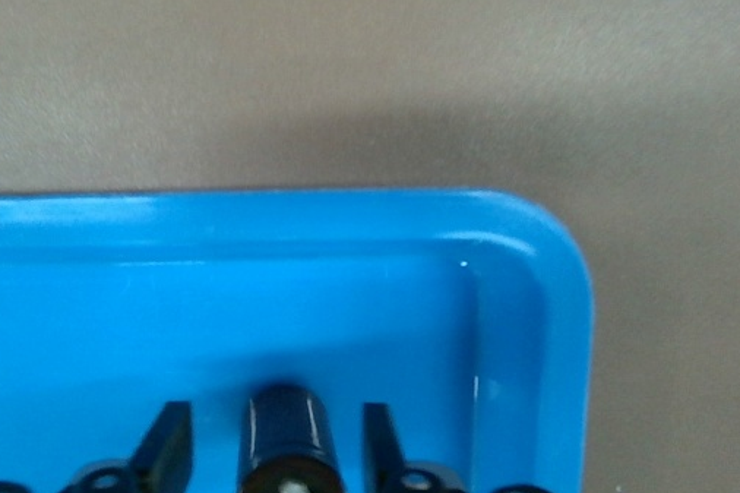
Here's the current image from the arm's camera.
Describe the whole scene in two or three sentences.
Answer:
A shiny blue tray with a raised rim sits on a plain brownish-grey surface. At the bottom edge, black gripper parts are visible with a dark cylindrical object between them.
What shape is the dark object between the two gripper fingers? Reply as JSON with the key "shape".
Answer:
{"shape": "cylinder"}
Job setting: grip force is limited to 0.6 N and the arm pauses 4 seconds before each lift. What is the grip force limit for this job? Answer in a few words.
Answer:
0.6 N
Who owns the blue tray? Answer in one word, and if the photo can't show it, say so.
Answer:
Unknown
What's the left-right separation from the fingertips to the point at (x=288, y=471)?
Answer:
right: 0.5 cm
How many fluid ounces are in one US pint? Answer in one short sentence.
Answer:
One US pint is 16 US fluid ounces.
